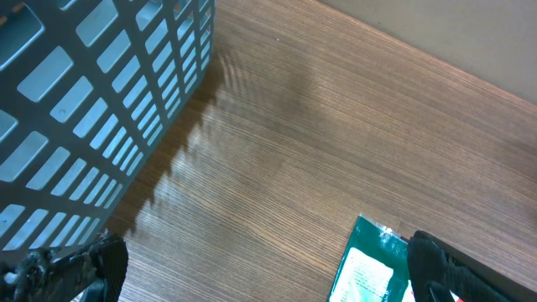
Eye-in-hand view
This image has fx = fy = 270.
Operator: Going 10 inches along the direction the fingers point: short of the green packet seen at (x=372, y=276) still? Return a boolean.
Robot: false
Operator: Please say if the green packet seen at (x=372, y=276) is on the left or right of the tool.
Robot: To center on the green packet seen at (x=372, y=276), the arm must translate right.
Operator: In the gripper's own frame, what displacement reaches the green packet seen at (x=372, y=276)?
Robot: Using the gripper's own axes, the move from the fingertips to the green packet seen at (x=372, y=276) is 4.5 inches right, 7.3 inches down and 5.5 inches forward.
